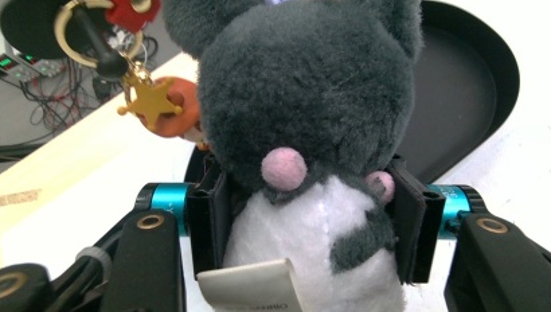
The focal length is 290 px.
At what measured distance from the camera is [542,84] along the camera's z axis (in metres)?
0.250

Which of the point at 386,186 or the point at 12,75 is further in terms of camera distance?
the point at 12,75

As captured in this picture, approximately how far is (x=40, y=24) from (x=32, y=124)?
4.483 ft

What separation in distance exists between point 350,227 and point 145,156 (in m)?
0.264

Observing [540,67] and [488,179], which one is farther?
[540,67]

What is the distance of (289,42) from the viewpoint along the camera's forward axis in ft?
0.198

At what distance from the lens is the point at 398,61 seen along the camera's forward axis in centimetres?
6.5

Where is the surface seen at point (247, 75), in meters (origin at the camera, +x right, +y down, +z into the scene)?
(-0.006, -0.017, 0.061)

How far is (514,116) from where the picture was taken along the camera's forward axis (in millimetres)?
245

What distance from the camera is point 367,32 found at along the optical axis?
6.3cm

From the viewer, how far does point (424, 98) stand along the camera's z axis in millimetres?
260

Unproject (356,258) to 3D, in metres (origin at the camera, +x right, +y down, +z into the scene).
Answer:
(0.019, 0.024, 0.068)

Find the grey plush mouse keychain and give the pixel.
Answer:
[304,129]

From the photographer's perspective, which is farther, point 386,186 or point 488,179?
point 488,179

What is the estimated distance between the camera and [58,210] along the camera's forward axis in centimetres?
28.4

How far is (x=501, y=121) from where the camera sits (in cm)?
22.4

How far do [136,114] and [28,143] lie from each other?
1314 millimetres

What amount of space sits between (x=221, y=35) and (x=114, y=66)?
0.043m
